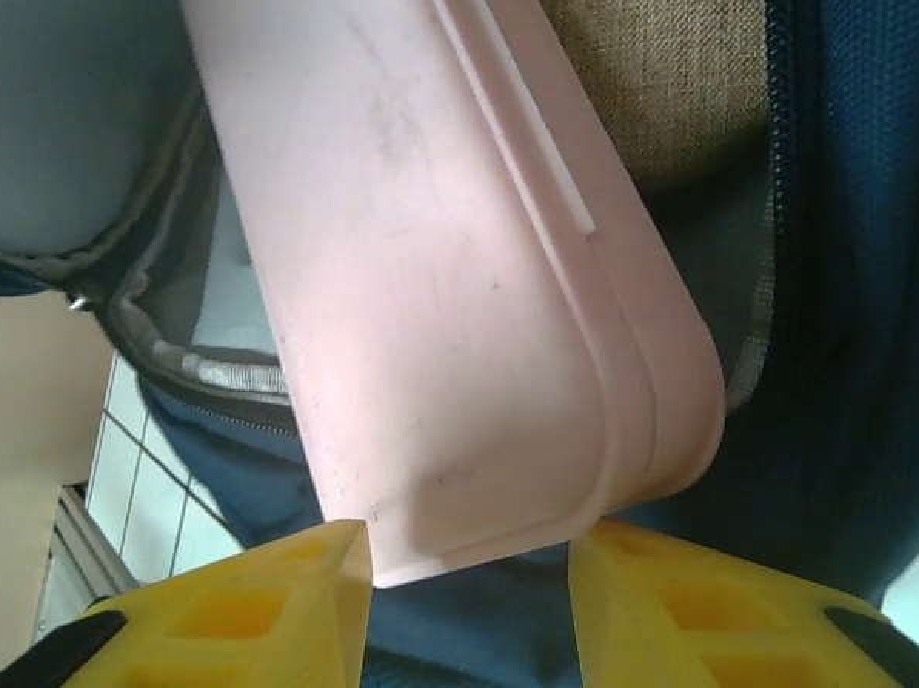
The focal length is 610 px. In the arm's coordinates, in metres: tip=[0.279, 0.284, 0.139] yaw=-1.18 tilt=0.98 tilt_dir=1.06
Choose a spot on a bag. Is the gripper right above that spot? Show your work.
Bag: pixel (824, 303)
Going straight down, the gripper lands at: (470, 549)
Offset right in the image ~ 0.047 m
Offset up in the image ~ 0.035 m
Image right, in the arm's axes = (cos(yaw), sin(yaw)) = (cos(-1.18), sin(-1.18)) = (0.381, -0.925)
Image up, in the arm's axes = (-sin(yaw), cos(yaw)) = (0.925, 0.381)
Move = offset right * image right + offset up * image up = 0.047 * (0.381, -0.925) + 0.035 * (0.925, 0.381) = (0.050, -0.030) m
Target = tip + move = (0.279, 0.284) + (0.050, -0.030) = (0.329, 0.254) m
Distance to move = sqrt(0.050**2 + (-0.030)**2) = 0.058 m
Lined up (within 0.02 m)? 0.058 >= 0.02, so no
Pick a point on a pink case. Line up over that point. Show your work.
Pink case: pixel (499, 357)
Going straight down, the gripper lands at: (470, 549)
Offset right in the image ~ 0.015 m
Offset up in the image ~ 0.028 m
Image right, in the arm's axes = (cos(yaw), sin(yaw)) = (cos(-1.18), sin(-1.18)) = (0.381, -0.925)
Image up, in the arm's axes = (-sin(yaw), cos(yaw)) = (0.925, 0.381)
Move = offset right * image right + offset up * image up = 0.015 * (0.381, -0.925) + 0.028 * (0.925, 0.381) = (0.032, -0.003) m
Target = tip + move = (0.279, 0.284) + (0.032, -0.003) = (0.311, 0.281) m
Distance to move = sqrt(0.032**2 + (-0.003)**2) = 0.032 m
Lined up before moving (within 0.02 m)? 0.032 >= 0.02, so no
